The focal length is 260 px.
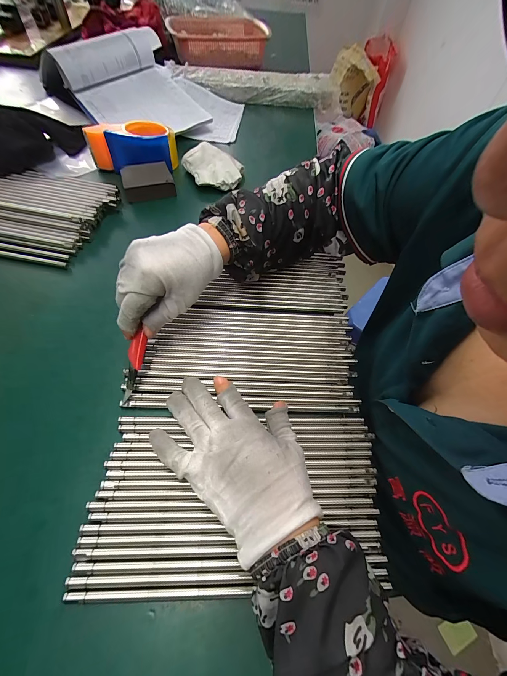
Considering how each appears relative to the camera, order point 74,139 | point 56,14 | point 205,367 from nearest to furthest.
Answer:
point 205,367
point 74,139
point 56,14

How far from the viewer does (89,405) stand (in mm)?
263

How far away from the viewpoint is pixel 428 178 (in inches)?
8.93

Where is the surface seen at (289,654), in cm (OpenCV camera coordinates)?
(2.0, 17.3, 13.2)

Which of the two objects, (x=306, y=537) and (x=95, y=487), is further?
(x=95, y=487)

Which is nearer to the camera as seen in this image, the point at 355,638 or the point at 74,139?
the point at 355,638

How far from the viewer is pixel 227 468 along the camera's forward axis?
0.203 metres

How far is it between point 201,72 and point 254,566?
97.6 cm

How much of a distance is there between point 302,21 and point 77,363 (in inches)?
68.36

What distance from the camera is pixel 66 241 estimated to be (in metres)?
0.370

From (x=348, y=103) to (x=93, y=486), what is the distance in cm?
226.8

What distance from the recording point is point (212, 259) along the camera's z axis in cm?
26.2

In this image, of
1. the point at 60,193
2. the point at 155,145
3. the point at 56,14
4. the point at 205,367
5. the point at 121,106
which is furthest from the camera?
the point at 56,14

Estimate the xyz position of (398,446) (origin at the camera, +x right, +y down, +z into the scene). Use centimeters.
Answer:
(12.0, 9.1, 21.3)

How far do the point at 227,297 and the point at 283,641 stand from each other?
31.1cm

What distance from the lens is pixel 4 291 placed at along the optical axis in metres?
0.330

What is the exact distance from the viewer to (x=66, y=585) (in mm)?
180

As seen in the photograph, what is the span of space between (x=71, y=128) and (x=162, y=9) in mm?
636

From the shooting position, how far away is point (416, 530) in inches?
7.80

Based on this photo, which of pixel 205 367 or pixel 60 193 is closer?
pixel 205 367

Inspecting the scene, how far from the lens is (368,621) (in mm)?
140

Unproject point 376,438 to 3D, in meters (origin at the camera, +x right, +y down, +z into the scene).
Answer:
(0.122, 0.101, 0.255)

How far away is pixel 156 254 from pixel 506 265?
0.233 metres
